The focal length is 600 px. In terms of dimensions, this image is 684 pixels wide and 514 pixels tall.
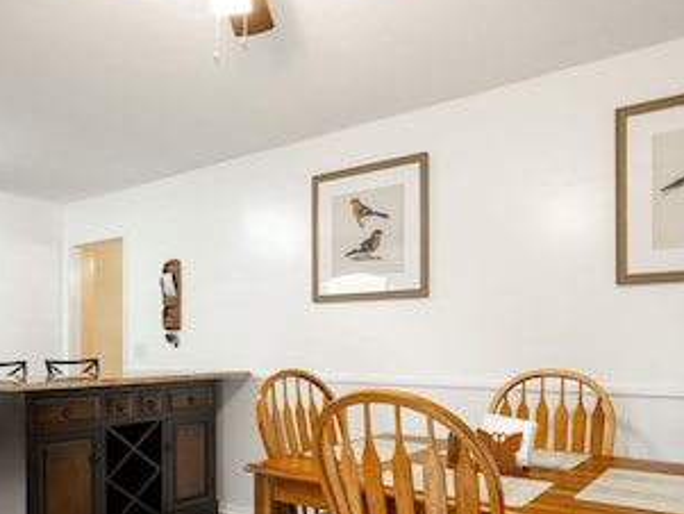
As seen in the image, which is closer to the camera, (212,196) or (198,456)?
(198,456)

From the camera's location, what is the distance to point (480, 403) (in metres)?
2.87

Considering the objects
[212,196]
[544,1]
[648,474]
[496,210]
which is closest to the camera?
[648,474]

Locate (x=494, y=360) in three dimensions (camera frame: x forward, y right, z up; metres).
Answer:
(2.87, 0.73, -0.51)

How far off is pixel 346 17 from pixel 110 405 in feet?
7.11

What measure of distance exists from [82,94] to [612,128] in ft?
8.08

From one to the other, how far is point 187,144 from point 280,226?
761mm

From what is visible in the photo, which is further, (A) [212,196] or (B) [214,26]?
(A) [212,196]

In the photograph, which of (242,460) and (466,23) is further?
(242,460)

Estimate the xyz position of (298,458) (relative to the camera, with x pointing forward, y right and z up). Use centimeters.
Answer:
(186, -14, -66)

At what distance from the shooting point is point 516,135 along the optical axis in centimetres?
298

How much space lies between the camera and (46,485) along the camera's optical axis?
2.68 metres

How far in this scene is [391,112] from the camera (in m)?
3.36

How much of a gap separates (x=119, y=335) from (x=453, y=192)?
370cm

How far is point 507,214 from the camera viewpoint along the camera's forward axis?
116 inches

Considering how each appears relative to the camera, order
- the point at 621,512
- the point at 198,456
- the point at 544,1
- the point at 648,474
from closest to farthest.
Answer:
the point at 621,512, the point at 648,474, the point at 544,1, the point at 198,456

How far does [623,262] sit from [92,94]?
2.59m

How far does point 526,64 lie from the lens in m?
2.83

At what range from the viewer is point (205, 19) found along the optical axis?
240 centimetres

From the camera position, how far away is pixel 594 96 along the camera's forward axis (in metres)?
2.79

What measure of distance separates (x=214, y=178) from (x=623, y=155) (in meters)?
2.56

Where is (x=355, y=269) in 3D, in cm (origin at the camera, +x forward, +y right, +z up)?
(339, 7, -9)

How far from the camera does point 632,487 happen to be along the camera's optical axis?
5.17ft
